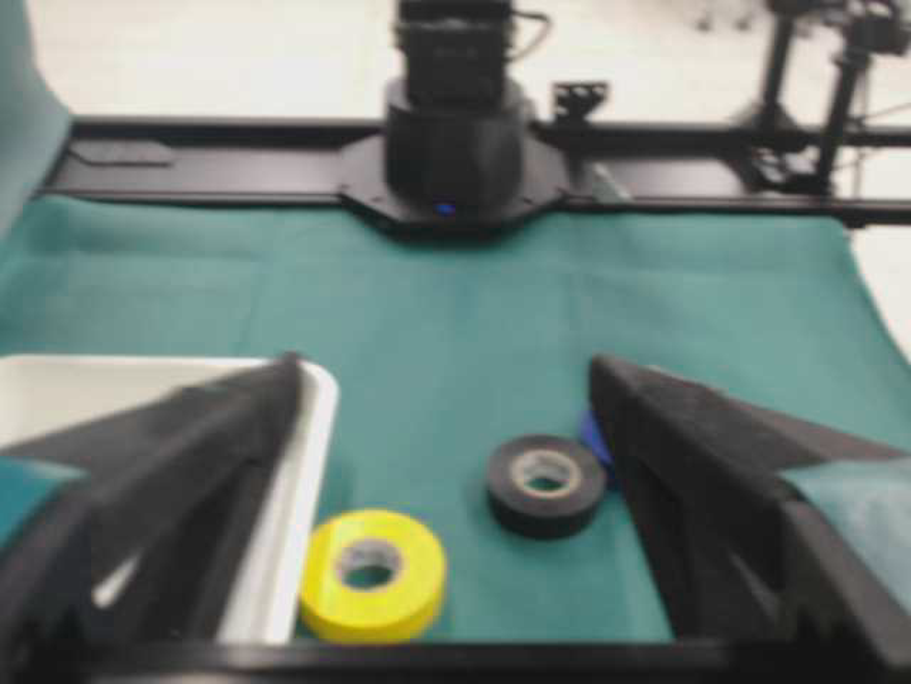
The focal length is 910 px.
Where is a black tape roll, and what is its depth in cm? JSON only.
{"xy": [545, 480], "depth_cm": 53.1}
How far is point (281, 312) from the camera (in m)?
0.673
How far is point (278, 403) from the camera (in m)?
0.144
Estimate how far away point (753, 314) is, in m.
0.680
